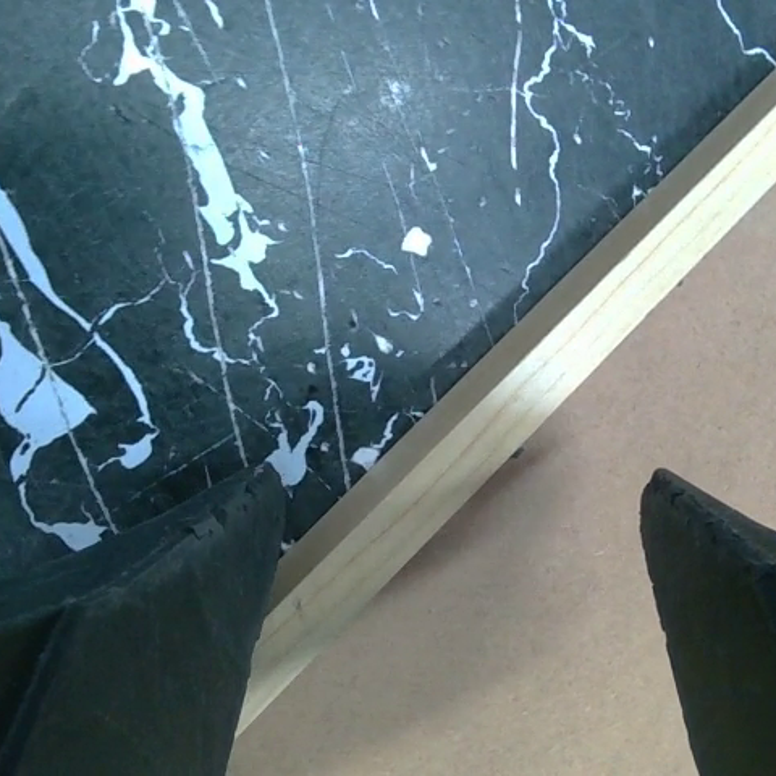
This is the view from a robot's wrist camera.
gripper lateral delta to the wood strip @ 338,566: 2.5 centimeters left
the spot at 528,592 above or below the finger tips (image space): below
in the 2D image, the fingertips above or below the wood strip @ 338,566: above
